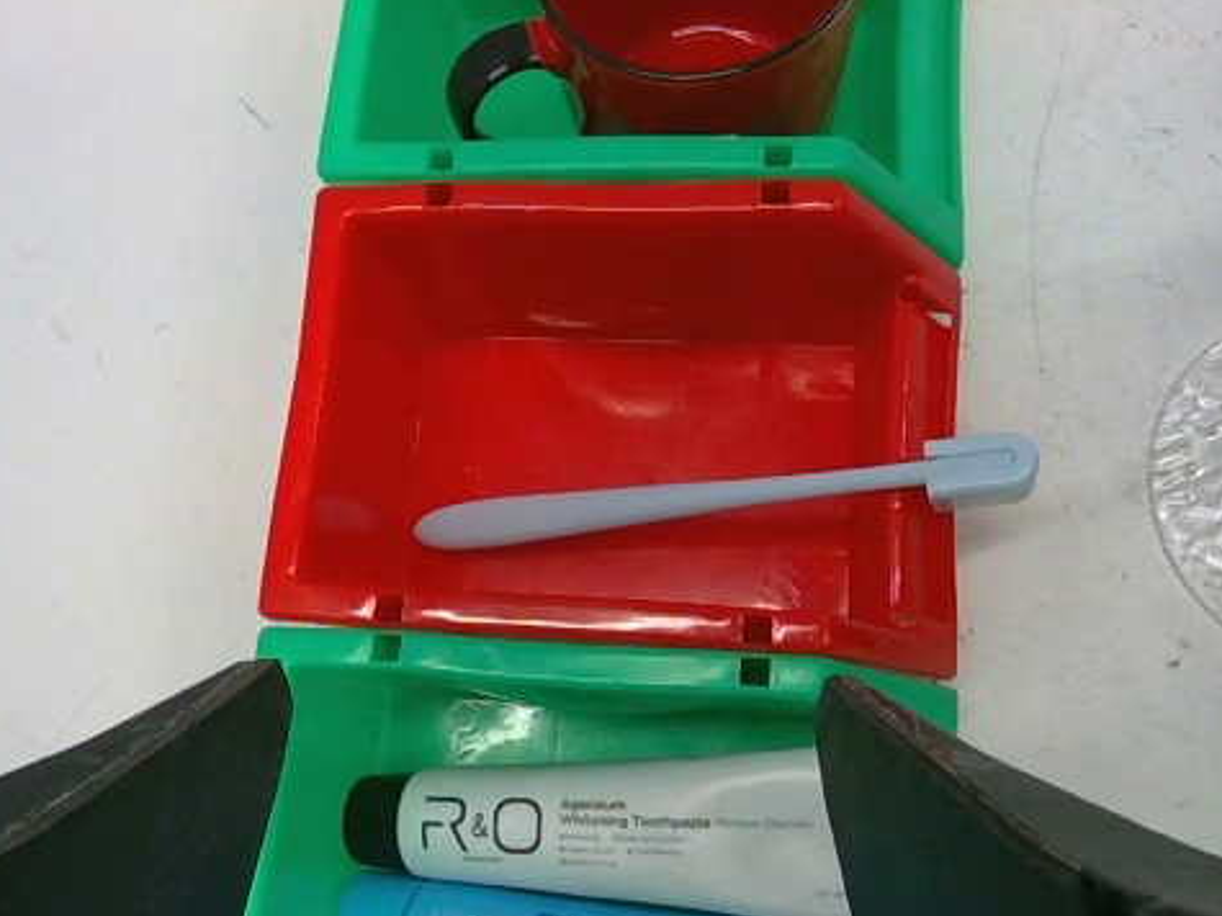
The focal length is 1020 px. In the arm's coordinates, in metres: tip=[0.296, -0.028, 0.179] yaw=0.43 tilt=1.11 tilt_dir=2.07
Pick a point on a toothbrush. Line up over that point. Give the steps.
Toothbrush: pixel (984, 469)
Where the gripper would land: (641, 749)
Error right in the image ≈ 0.092 m
Error up in the image ≈ 0.069 m
Image right, in the arm's axes = (cos(yaw), sin(yaw)) = (cos(0.43), sin(0.43)) = (0.909, 0.417)
Image up, in the arm's axes = (-sin(yaw), cos(yaw)) = (-0.417, 0.909)
Move = error right × image right + error up × image up = 0.092 × (0.909, 0.417) + 0.069 × (-0.417, 0.909) = (0.055, 0.101) m
Target = tip + move = (0.296, -0.028) + (0.055, 0.101) = (0.351, 0.073) m
Length of the move = √(0.055² + 0.101²) = 0.115 m
Already lined up (within 0.02 m)? 0.115 ≥ 0.02, so no
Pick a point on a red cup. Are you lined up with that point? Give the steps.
Red cup: pixel (675, 39)
Where the gripper would land: (641, 749)
Error right in the image ≈ 0.013 m
Error up in the image ≈ 0.235 m
Image right, in the arm's axes = (cos(yaw), sin(yaw)) = (cos(0.43), sin(0.43)) = (0.909, 0.417)
Image up, in the arm's axes = (-sin(yaw), cos(yaw)) = (-0.417, 0.909)
Move = error right × image right + error up × image up = 0.013 × (0.909, 0.417) + 0.235 × (-0.417, 0.909) = (-0.086, 0.219) m
Target = tip + move = (0.296, -0.028) + (-0.086, 0.219) = (0.210, 0.191) m
Length of the move = √((-0.086)² + 0.219²) = 0.235 m
Lined up (within 0.02 m)? 0.235 ≥ 0.02, so no
